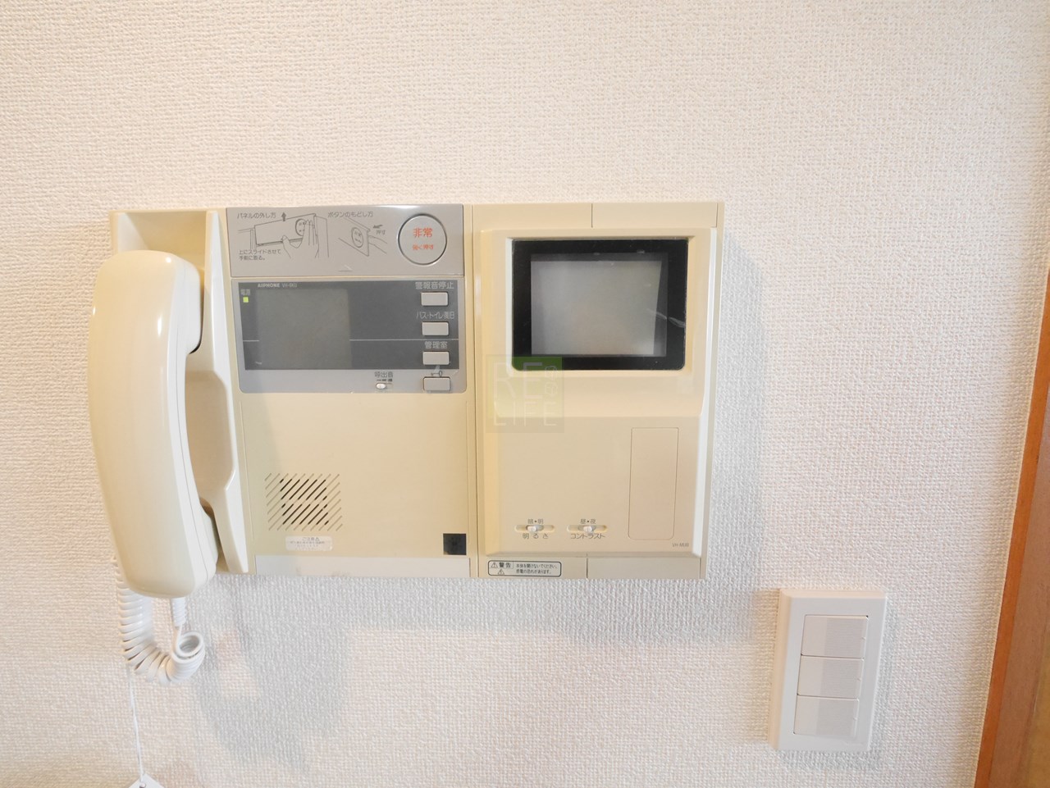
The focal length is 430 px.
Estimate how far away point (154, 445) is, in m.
0.216
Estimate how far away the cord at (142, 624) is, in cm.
27.2
